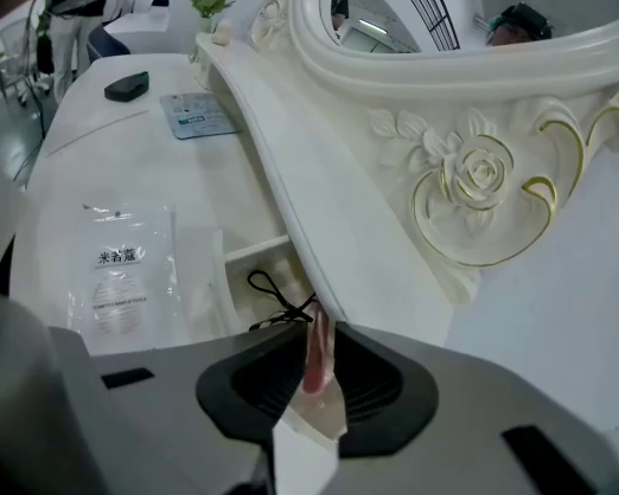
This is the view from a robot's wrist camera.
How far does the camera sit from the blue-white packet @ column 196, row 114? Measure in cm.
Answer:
23.1 centimetres from the camera.
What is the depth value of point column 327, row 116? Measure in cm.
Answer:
It's about 21.2 centimetres away.
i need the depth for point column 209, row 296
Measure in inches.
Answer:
Close to 6.0 inches.
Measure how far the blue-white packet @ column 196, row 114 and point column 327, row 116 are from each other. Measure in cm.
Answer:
About 22.2 centimetres, straight-line.
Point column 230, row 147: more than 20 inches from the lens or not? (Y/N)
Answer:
N
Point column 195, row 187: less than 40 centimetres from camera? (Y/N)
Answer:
Y
